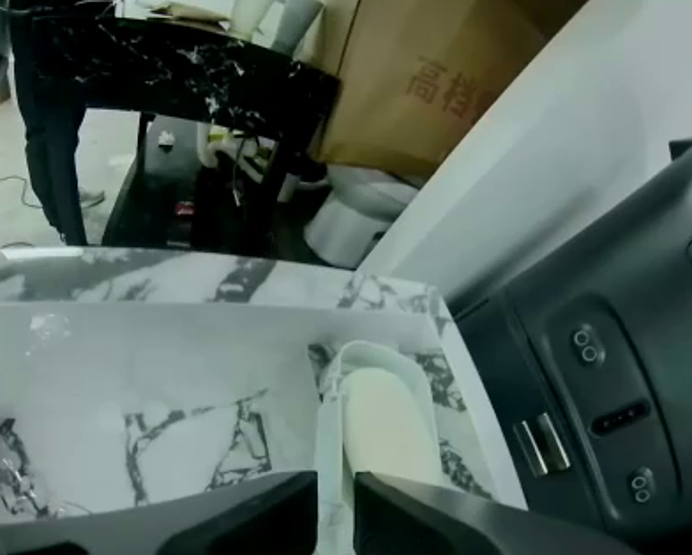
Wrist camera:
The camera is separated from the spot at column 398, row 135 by 56.3 centimetres.
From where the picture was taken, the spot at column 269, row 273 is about 13.2 centimetres away.
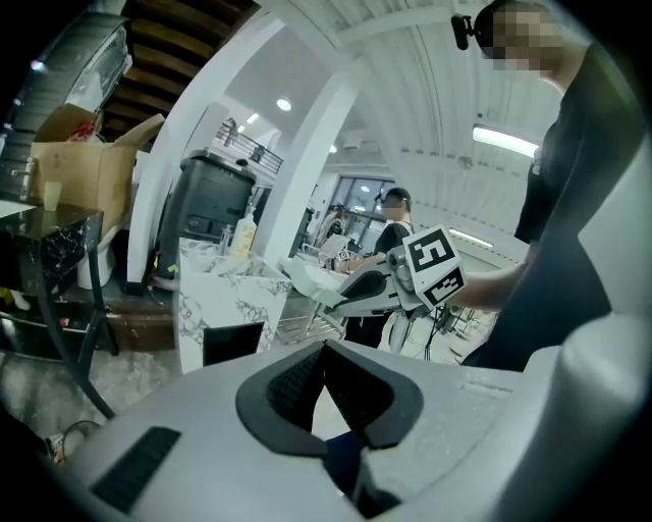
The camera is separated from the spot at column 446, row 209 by 301.2 centimetres.
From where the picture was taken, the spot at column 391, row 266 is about 22.6 centimetres away.
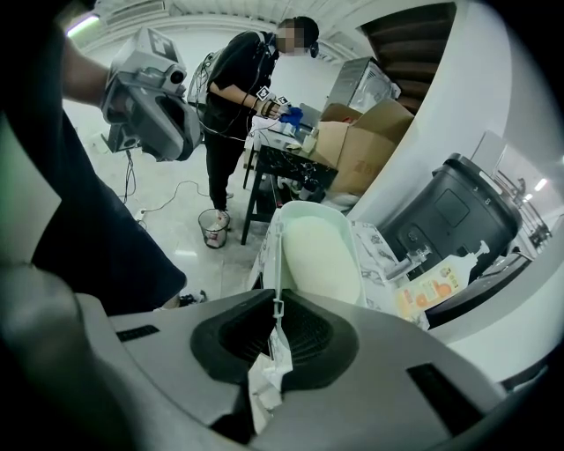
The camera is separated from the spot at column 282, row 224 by 12.9 centimetres.
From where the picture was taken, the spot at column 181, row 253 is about 92.1 centimetres away.
